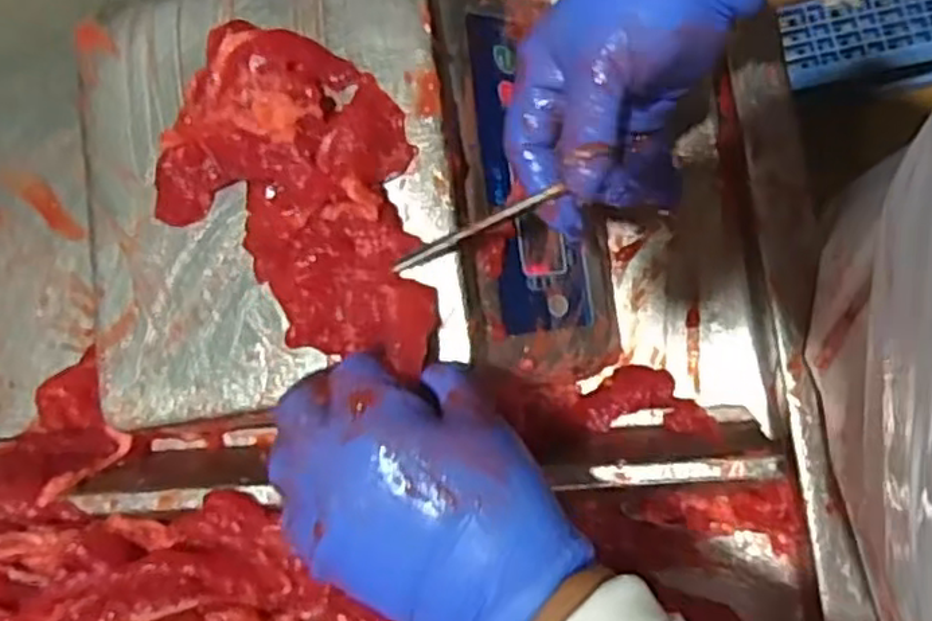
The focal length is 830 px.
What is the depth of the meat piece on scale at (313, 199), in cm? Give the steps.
Edge pixels: (292, 32), (292, 349)
Real size: about 15.5 cm
Size in the image = 349 - 32 = 317 px
Depth = focal length * real size / size in the image = 830 * 15.5 / 317 = 40.6 cm
